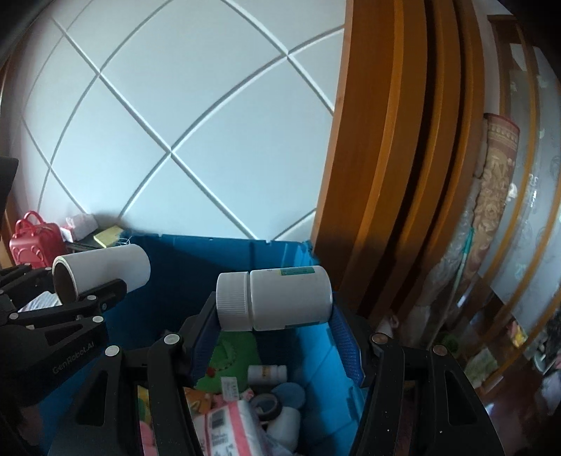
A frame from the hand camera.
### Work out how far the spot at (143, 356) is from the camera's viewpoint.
6.5 cm.

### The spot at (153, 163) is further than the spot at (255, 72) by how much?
10.1 cm.

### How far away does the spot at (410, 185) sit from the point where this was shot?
42.6 cm.

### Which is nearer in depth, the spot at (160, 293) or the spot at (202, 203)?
The spot at (160, 293).

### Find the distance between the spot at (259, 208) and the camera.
60.2 cm.

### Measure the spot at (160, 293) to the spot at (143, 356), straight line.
43.3 cm.

